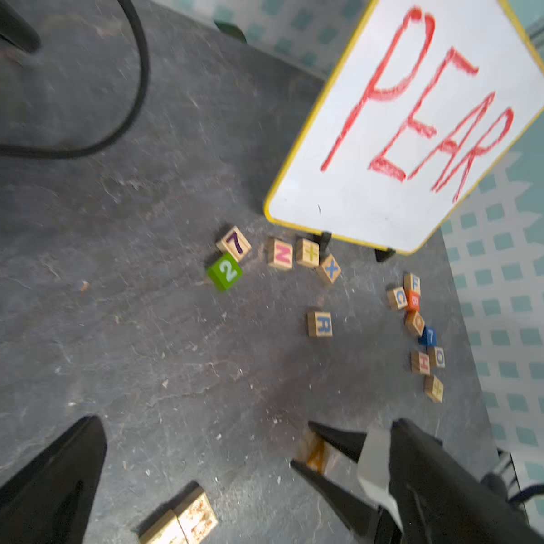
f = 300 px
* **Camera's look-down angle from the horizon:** 50°
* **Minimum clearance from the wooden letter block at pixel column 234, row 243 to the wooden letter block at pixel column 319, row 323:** 0.117 m
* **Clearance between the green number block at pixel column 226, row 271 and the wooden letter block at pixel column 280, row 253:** 0.051 m
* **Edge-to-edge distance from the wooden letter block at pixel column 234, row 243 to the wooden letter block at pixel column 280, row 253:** 0.035 m
